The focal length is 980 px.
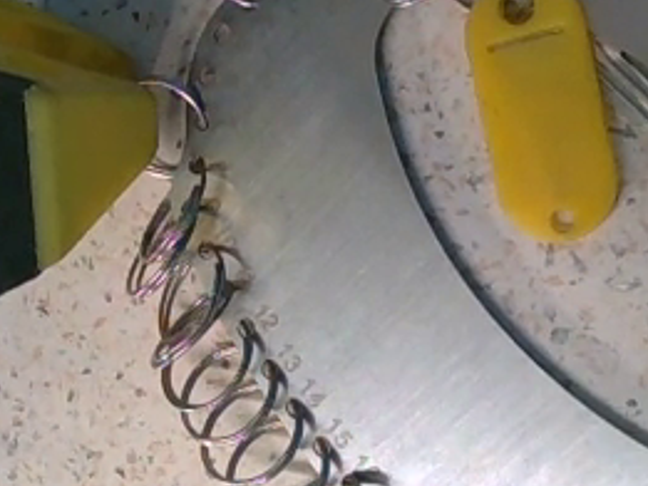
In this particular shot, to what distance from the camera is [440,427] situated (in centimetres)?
19.0

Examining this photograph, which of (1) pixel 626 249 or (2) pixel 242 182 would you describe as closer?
(1) pixel 626 249

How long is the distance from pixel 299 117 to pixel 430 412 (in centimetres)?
6.5

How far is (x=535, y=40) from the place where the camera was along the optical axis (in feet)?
0.566

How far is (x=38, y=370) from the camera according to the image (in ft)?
0.784

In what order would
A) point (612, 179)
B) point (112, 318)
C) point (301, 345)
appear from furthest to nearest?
point (112, 318), point (301, 345), point (612, 179)

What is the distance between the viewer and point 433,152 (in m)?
0.188

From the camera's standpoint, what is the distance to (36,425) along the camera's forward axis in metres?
0.240

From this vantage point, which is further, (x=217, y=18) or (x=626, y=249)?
(x=217, y=18)

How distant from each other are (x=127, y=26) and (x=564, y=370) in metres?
0.123

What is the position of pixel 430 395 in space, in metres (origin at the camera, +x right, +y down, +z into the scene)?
(0.021, 0.029, 0.190)

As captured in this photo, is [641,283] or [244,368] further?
[244,368]

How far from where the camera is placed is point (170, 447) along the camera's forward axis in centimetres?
22.1

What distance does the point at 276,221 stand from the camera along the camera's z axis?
0.672ft

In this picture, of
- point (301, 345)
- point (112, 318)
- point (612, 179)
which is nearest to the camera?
point (612, 179)

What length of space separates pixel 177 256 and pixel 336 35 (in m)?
0.061

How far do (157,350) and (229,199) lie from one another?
3.9cm

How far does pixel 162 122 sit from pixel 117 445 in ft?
0.248

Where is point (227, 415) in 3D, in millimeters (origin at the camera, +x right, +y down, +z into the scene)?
(-21, 37, 213)

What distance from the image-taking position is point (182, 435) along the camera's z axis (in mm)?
219

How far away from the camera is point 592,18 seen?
0.172 meters

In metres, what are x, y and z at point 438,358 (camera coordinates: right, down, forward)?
(0.022, 0.022, 0.189)

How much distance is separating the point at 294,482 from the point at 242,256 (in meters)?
0.049
